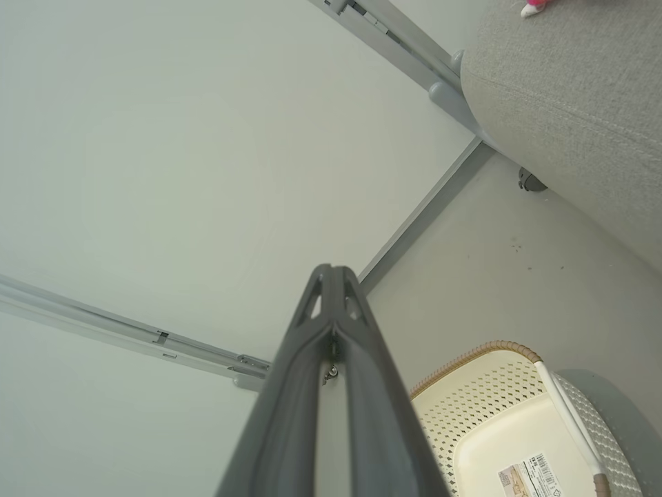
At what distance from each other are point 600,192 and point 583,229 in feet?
1.13

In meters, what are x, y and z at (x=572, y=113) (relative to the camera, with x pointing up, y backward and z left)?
(0.104, -0.259, -0.185)

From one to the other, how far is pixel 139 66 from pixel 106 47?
6.4 cm

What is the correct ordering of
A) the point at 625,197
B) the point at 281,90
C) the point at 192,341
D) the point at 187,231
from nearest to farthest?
the point at 625,197 → the point at 281,90 → the point at 187,231 → the point at 192,341

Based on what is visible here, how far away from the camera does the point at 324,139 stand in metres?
0.75

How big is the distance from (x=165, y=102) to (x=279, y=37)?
26.7 centimetres

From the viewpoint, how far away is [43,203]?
2.510 feet

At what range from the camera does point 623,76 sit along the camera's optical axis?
21.7 cm

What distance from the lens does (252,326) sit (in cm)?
105.1

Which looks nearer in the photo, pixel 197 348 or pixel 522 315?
pixel 522 315

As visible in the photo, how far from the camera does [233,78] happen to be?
26.16 inches

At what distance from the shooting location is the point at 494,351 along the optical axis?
1.440 ft

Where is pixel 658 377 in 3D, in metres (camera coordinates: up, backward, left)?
(-0.153, -0.397, -0.390)

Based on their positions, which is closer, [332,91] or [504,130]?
[504,130]

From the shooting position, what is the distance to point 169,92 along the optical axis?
0.67 metres

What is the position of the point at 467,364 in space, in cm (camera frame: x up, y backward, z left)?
(-15.9, -46.7, -18.6)

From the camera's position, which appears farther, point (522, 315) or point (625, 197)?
point (522, 315)

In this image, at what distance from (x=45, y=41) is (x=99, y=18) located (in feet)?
0.39

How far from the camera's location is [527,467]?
0.48 metres

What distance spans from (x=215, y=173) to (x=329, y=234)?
0.32m

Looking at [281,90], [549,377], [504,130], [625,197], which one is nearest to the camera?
[625,197]

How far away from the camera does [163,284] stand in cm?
92.9

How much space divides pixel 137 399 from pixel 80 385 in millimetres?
132
